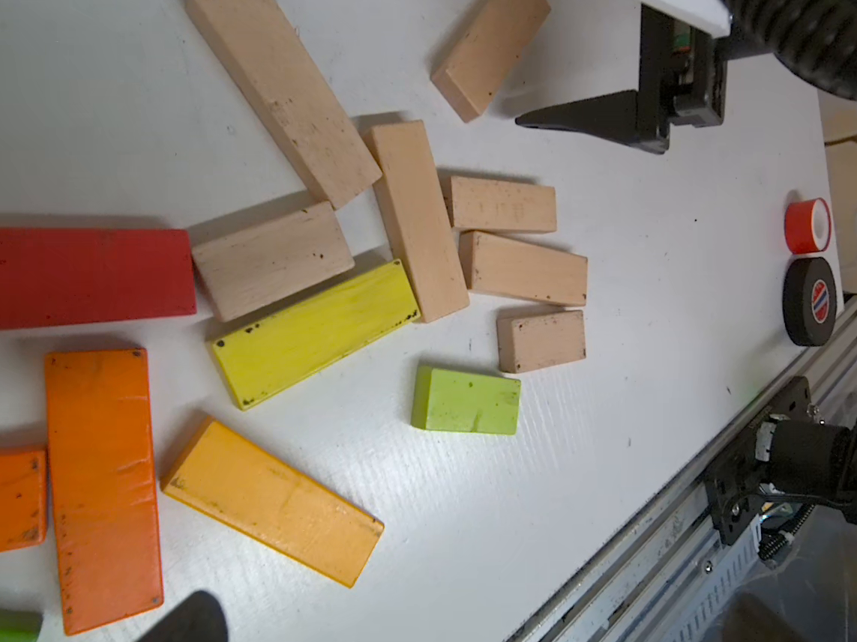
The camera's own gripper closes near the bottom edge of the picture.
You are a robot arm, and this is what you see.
The forward distance from the fingertips along the gripper's pointing direction to the red block at pixel (49, 276) is 90 mm.
The side of the gripper that the red block at pixel (49, 276) is on is the left.
Relative to the camera, the yellow plank at pixel (239, 485) sits at a depth of 195 mm.
Seen from the wrist camera, the red block at pixel (49, 276) sits off the gripper axis vertically, at 31 mm up.
The arm's lateral step to align the jaws with the yellow plank at pixel (239, 485) is 91 mm to the left.
I need to move sideways to line up with the long orange block at pixel (99, 404), and the move is 127 mm to the left.
From the lens, the long orange block at pixel (99, 404) is about 169 mm away.
